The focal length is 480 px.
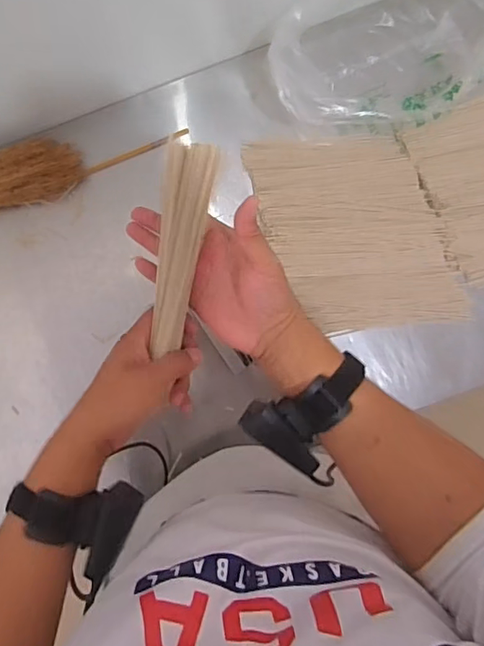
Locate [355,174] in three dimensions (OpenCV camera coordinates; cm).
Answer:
(16.9, -22.9, 73.4)

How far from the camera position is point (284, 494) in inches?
20.25

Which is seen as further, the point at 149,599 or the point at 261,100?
the point at 261,100

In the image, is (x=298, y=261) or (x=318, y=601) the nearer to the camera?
(x=318, y=601)

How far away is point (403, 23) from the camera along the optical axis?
0.739 m

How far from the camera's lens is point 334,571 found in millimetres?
370

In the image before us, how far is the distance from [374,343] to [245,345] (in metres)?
0.362

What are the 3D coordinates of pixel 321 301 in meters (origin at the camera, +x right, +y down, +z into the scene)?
(0.114, -0.038, 0.743)

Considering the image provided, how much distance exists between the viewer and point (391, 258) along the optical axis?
744mm

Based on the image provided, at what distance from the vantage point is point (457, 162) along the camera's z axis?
0.748 metres

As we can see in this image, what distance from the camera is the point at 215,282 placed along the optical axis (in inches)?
17.93

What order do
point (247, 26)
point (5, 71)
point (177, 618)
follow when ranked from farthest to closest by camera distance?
1. point (247, 26)
2. point (5, 71)
3. point (177, 618)

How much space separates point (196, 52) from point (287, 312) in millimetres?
488

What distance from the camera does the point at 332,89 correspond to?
2.393ft

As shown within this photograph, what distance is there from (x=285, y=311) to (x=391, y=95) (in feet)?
1.652

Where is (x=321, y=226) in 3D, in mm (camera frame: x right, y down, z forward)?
(116, -149, 731)

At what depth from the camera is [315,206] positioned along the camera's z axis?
0.727m

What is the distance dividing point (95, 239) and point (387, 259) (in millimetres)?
445

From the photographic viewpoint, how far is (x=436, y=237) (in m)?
0.746

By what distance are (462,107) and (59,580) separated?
0.782 metres

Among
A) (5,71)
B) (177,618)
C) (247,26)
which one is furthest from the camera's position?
(247,26)

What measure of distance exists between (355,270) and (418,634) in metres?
0.516

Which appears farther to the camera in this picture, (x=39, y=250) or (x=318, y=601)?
(x=39, y=250)
